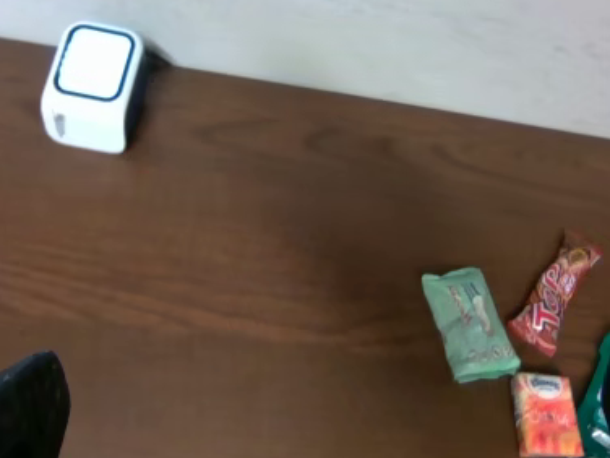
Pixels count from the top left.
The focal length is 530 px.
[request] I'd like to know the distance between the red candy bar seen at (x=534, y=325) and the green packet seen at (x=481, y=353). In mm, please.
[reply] 77
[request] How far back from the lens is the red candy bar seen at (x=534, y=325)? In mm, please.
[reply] 542
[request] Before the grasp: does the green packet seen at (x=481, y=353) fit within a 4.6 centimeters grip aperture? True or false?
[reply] false
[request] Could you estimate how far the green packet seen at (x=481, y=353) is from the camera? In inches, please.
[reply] 19.9
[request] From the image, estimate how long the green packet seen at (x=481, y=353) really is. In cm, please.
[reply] 11.0
